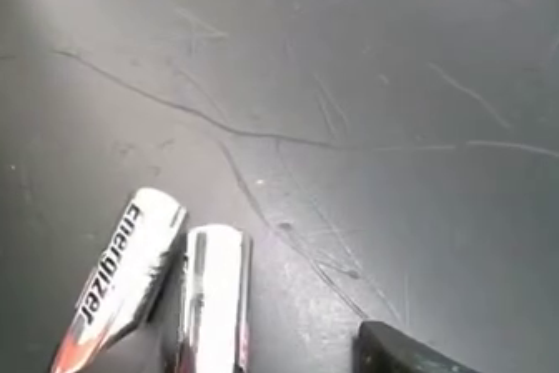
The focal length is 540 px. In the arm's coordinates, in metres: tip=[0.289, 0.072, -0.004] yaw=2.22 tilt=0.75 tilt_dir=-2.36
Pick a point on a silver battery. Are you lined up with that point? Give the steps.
Silver battery: pixel (210, 353)
Going straight down, the gripper lands at: (262, 349)
Offset right in the picture ≈ -0.010 m
Offset up in the picture ≈ -0.003 m
Picture right, in the arm's axes = (cos(yaw), sin(yaw)) = (cos(2.22), sin(2.22)) = (-0.605, 0.797)
Picture up, in the arm's axes = (-sin(yaw), cos(yaw)) = (-0.797, -0.605)
Move = offset right × picture right + offset up × picture up = -0.010 × (-0.605, 0.797) + (-0.003) × (-0.797, -0.605) = (0.008, -0.006) m
New position = tip + move = (0.289, 0.072) + (0.008, -0.006) = (0.297, 0.066) m
Length of the move = √(0.008² + (-0.006)²) = 0.010 m
Lined up (within 0.02 m)? 0.010 < 0.02, so yes
